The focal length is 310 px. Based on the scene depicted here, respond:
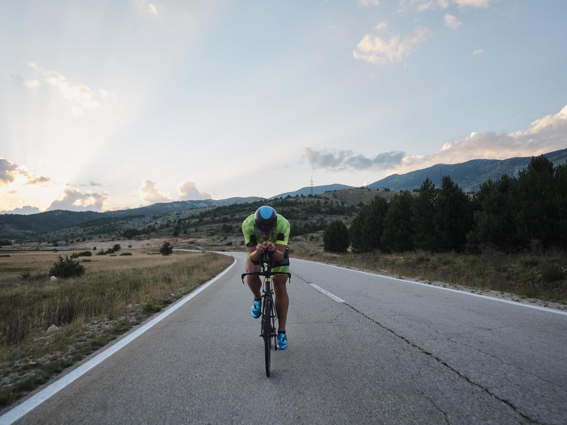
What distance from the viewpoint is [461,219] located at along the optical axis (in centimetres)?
2536

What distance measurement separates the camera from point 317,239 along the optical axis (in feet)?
257

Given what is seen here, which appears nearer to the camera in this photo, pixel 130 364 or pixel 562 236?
pixel 130 364

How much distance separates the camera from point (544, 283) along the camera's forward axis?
916cm

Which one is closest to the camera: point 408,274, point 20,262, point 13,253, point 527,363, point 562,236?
point 527,363

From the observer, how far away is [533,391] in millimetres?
2684

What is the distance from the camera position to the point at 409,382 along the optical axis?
2931mm

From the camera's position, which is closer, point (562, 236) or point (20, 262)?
point (562, 236)

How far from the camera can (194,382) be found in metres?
3.02

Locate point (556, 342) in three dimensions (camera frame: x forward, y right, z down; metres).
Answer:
(4.00, 3.44, 1.64)

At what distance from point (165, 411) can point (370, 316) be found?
13.5 feet

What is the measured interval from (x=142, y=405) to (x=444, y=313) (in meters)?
5.28

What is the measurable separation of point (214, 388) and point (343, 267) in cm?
1761

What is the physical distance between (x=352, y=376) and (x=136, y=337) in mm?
3473

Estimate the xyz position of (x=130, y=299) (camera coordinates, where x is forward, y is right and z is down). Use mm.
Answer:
(8839, -4471, 2546)

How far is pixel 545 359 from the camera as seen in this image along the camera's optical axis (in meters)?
3.42

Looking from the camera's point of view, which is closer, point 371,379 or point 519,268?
point 371,379

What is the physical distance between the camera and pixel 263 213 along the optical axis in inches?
145

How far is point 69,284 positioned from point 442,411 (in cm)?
1689

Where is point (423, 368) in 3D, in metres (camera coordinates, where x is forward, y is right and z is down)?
(3.24, 1.44, 1.62)

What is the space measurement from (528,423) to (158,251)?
80.6m

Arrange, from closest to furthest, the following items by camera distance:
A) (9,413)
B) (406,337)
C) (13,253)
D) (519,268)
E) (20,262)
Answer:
1. (9,413)
2. (406,337)
3. (519,268)
4. (20,262)
5. (13,253)

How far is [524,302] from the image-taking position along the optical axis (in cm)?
692
